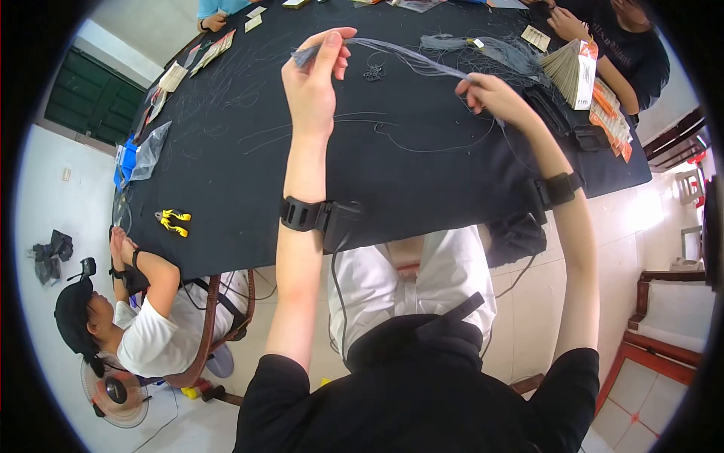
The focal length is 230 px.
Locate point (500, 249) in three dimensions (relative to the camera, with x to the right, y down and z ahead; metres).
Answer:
(0.579, 0.071, 0.904)

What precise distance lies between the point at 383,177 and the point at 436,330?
0.928 feet

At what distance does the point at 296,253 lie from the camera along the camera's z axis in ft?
0.88

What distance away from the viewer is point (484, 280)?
0.49 meters

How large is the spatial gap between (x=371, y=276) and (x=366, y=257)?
47mm

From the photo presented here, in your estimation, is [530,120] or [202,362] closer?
[530,120]

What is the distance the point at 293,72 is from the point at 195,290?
74.4 cm

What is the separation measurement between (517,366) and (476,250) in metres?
0.81

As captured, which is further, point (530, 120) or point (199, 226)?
point (199, 226)

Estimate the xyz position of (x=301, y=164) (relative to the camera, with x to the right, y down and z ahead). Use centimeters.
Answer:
(-6.9, -7.0, 22.4)

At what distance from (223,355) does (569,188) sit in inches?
70.84

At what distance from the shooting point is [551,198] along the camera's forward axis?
0.24 metres

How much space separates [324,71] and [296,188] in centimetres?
12.5

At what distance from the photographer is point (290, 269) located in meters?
0.27

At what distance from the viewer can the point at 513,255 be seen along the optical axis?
0.89 m

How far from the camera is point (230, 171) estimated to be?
1.281 ft

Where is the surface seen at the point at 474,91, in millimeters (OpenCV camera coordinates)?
(156, -210, 269)

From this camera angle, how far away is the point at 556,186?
0.22 m

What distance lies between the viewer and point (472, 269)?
0.47 m

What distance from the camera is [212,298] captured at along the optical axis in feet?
1.49
